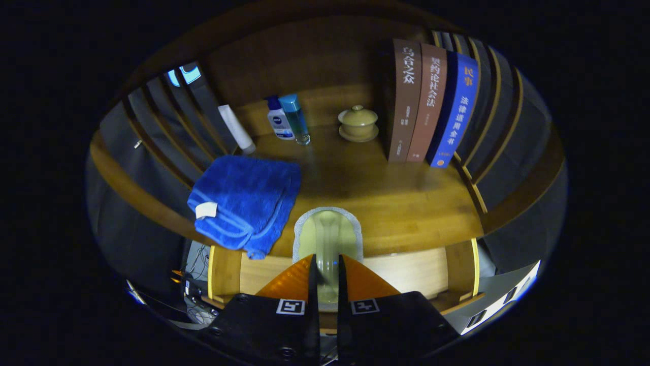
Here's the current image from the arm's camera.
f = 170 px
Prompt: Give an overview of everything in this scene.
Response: A wrist camera looks at a wooden surface holding a blue cloth, some bottles, a small lidded bowl and a few upright books. A two-fingered gripper with black and orange parts and square markers reaches in from the bottom. A pale green object with a light rim lies at the near edge between the fingers.

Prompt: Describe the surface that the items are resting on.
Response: The items rest on a brown wooden surface with a wooden back panel and slatted sides.

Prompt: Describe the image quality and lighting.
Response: Dim, fisheye-distorted, with dark edges

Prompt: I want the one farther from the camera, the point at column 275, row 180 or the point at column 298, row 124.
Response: the point at column 298, row 124

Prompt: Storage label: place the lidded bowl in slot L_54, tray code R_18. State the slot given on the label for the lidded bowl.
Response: The lidded bowl goes in slot L_54.

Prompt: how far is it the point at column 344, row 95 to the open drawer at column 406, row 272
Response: 46.4 cm

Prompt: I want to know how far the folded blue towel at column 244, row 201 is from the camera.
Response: 22.8 cm

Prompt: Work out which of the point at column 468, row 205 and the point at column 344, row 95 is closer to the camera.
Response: the point at column 468, row 205

